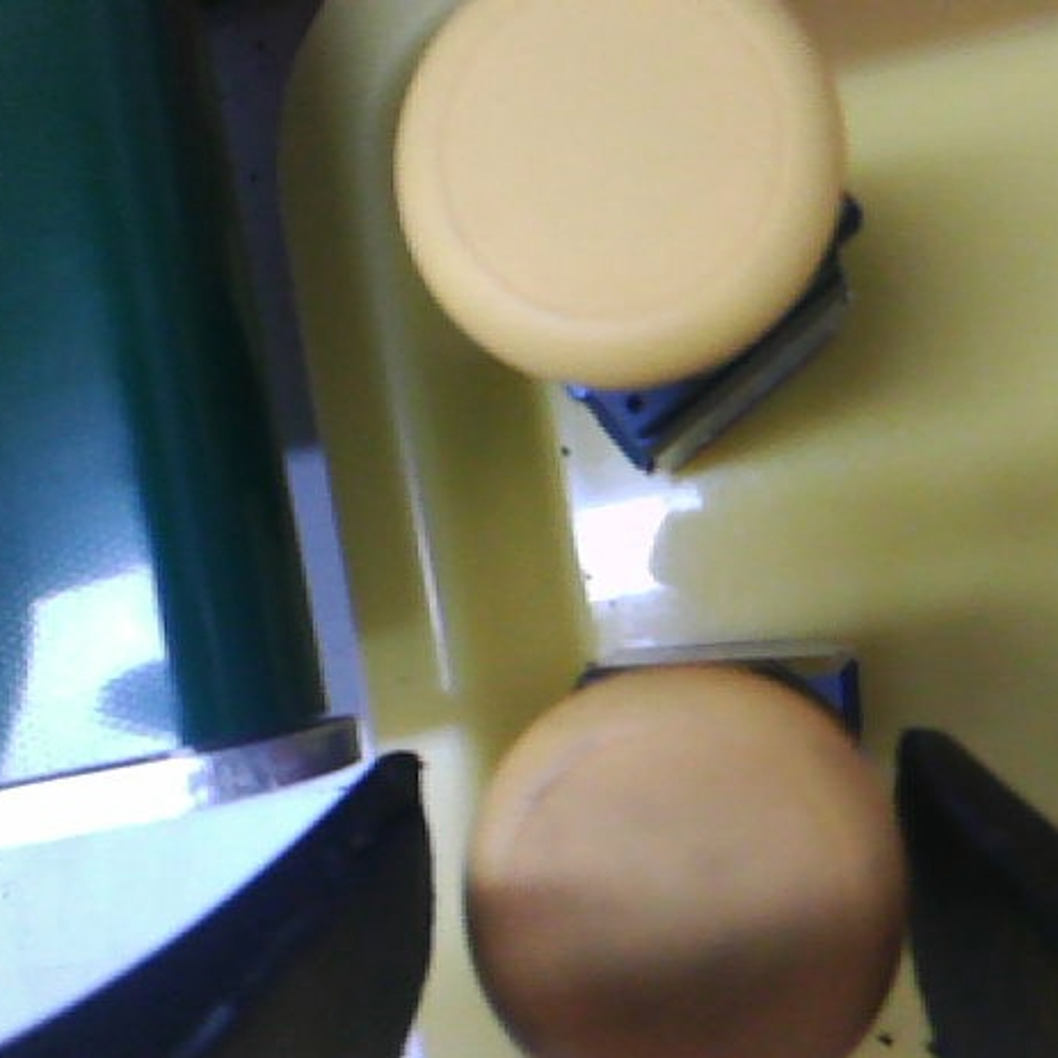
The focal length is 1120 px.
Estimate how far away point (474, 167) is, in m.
0.099
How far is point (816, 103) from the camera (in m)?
0.098
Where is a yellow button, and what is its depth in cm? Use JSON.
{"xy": [622, 165], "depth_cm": 9.7}
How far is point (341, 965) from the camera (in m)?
0.085
